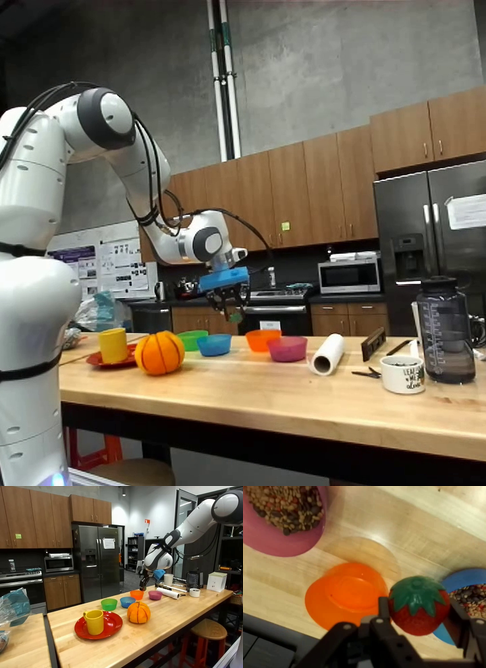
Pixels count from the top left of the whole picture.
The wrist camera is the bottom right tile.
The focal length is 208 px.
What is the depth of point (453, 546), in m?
0.256
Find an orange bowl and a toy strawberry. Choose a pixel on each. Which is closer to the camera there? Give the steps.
Orange bowl: at (348, 592), depth ~ 32.1 cm
Toy strawberry: at (418, 622), depth ~ 13.8 cm
Compare the depths: 13.8 < 32.1
Closer to the camera: toy strawberry
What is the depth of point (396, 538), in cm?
25.9
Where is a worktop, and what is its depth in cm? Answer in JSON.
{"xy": [439, 531], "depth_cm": 24.6}
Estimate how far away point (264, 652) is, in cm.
204.6
